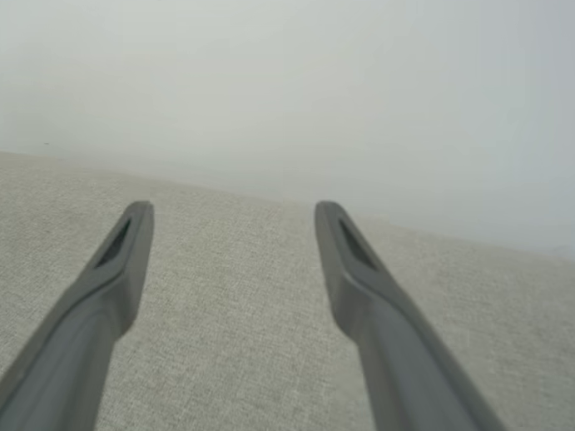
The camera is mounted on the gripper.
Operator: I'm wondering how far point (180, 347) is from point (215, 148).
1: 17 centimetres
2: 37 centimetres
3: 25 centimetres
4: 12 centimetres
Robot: 2
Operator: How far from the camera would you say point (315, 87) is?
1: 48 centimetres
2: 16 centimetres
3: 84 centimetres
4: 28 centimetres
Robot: 1
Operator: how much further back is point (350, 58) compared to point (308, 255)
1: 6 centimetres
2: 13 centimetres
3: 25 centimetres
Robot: 2
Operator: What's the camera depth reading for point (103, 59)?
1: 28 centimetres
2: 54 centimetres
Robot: 2
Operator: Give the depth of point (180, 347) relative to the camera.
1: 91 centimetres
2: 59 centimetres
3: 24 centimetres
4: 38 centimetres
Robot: 3
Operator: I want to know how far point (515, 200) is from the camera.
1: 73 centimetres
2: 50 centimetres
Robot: 2
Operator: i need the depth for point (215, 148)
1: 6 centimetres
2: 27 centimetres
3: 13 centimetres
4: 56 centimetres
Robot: 4
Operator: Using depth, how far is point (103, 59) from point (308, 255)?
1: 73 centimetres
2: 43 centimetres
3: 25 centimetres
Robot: 2
